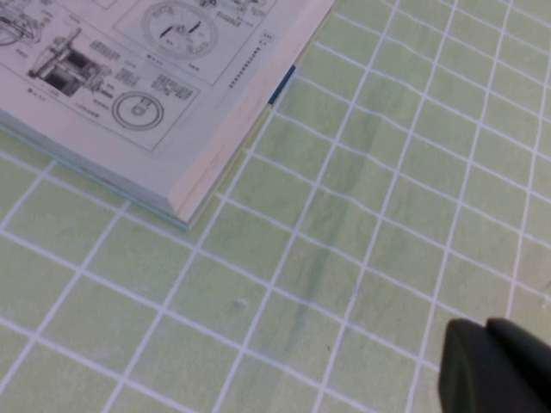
**camera to pixel 23,197 longer than camera to pixel 430,254? Answer yes or no.**
no

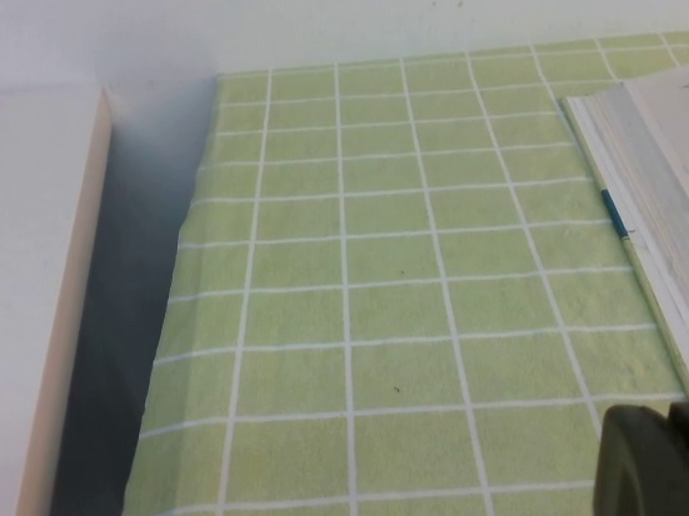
**camera to pixel 305,434 longer than camera to pixel 109,301? Answer yes or no.**
no

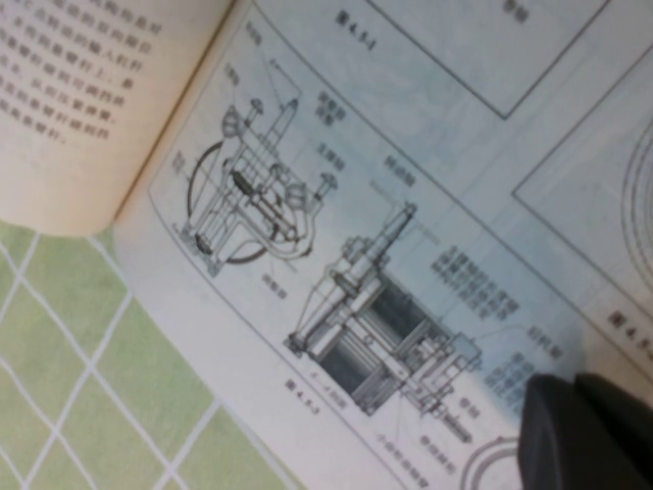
**camera to pixel 470,49 longer than camera to pixel 151,258? Answer yes or no.**
no

